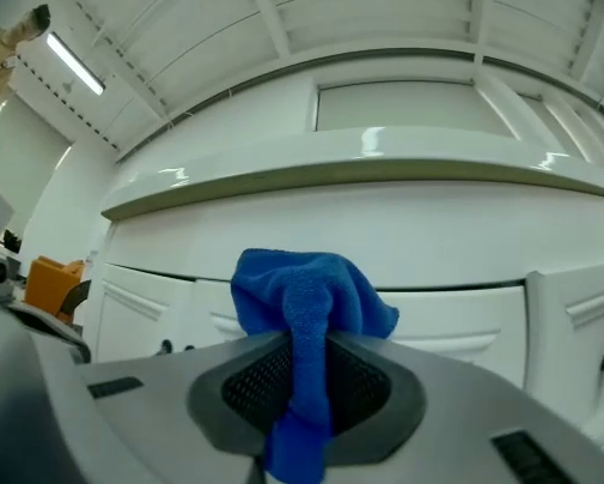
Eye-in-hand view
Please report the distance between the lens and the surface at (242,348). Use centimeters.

7.6 centimeters, roughly.

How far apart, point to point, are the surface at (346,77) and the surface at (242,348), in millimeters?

They're about 2081 millimeters apart.

